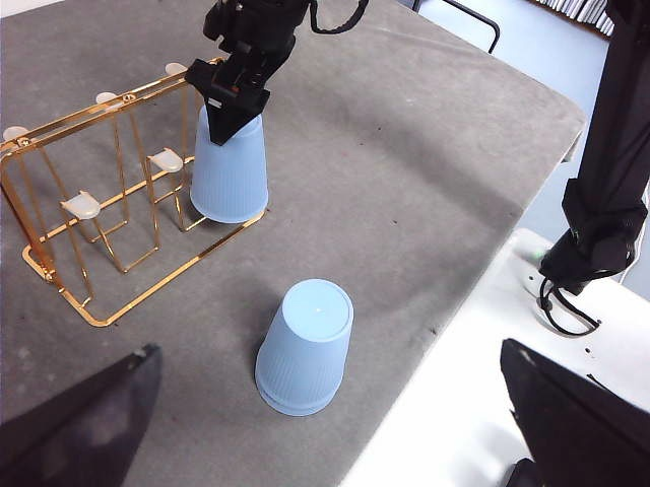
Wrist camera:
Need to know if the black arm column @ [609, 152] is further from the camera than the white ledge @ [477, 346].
No.
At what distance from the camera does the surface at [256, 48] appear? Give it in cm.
38.4
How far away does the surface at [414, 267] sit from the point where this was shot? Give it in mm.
570
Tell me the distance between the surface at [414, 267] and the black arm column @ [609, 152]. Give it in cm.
23.7
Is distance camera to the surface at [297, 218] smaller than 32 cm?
No.
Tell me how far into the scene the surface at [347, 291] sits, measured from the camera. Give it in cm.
53.0
